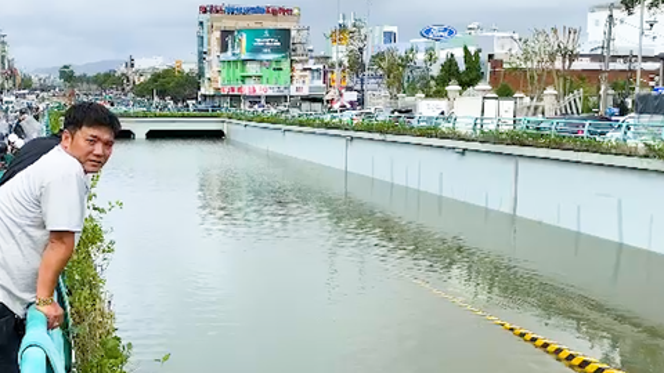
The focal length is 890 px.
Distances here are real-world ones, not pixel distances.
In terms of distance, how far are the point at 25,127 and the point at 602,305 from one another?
1455cm

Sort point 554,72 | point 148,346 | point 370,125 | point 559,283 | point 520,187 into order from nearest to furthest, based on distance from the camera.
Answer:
point 148,346, point 559,283, point 520,187, point 370,125, point 554,72

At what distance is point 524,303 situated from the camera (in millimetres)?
15824

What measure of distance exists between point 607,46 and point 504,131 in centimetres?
2531

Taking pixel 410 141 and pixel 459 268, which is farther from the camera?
pixel 410 141

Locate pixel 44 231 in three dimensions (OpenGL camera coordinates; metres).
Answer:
(-1.34, -0.21, -4.09)

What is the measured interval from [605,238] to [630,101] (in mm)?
31480

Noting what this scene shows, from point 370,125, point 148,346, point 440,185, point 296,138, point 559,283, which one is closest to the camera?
point 148,346

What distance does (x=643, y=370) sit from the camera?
12118mm

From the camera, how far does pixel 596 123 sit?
922 inches

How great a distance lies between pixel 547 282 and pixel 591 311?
2266 mm

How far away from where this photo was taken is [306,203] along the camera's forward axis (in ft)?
95.9

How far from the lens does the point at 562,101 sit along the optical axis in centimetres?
5643

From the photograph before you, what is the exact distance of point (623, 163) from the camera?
21158mm

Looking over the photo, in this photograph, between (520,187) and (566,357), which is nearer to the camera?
(566,357)

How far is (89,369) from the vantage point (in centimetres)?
553

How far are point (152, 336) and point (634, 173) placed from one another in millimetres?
13113

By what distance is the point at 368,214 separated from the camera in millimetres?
26910

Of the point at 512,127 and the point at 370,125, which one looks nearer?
the point at 512,127

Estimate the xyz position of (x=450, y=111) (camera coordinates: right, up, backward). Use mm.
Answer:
(5703, 3640, -43902)

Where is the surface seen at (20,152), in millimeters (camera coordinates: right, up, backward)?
(-2091, 229, -5868)

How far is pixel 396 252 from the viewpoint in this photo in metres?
20.6

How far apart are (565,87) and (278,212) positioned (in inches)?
1706
